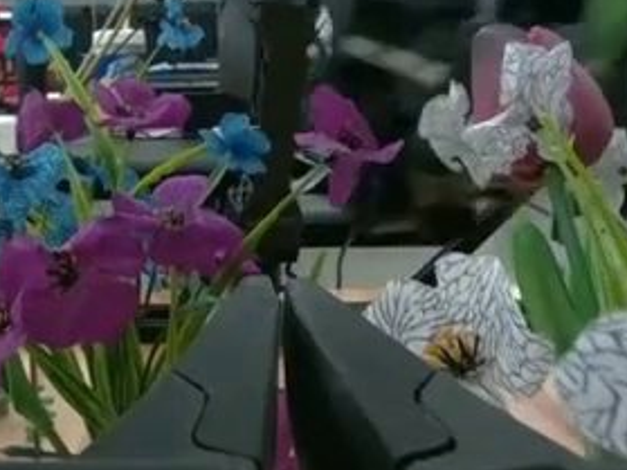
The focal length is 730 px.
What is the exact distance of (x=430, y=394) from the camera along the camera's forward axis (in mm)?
73

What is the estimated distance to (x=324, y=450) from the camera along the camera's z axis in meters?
0.08

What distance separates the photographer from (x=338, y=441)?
0.08m

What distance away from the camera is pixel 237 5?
113.7 cm

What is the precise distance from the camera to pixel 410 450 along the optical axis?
0.204 ft

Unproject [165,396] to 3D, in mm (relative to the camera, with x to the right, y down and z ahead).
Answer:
(-14, 15, 70)

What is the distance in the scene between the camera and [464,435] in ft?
0.21

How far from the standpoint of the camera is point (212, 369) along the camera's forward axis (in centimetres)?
7.5

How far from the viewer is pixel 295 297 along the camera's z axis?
0.10 m

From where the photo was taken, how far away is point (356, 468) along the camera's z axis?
7.2cm
